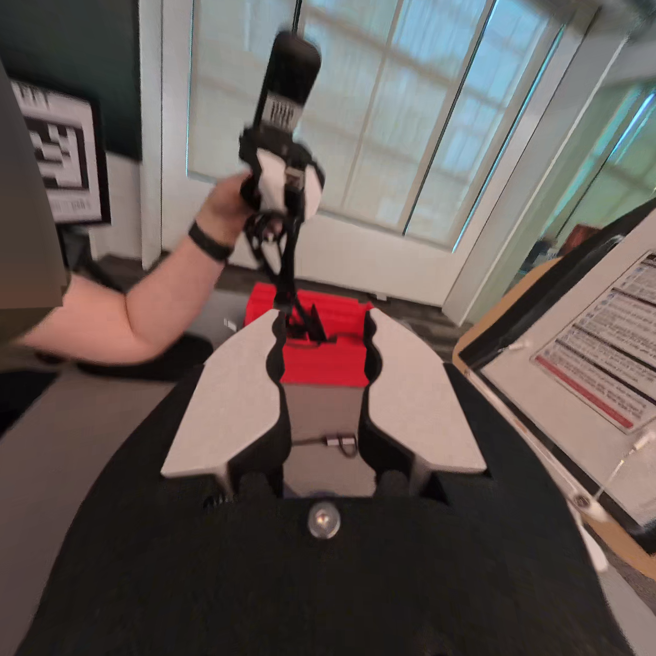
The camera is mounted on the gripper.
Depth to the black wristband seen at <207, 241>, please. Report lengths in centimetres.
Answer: It's about 36.2 cm away.
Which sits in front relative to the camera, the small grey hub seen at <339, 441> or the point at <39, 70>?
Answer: The small grey hub seen at <339, 441> is nearer the lens.
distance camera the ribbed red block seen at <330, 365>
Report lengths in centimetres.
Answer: I'd estimate 49.9 cm.
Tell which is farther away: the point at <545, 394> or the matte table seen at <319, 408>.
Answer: The matte table seen at <319, 408>, I'd say.
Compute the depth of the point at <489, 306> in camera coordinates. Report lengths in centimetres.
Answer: I'd say 342.9 cm.
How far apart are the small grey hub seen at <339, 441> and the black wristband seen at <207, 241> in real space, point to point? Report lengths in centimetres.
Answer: Straight line: 34.0 cm.
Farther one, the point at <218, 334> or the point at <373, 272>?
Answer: The point at <373, 272> is farther.
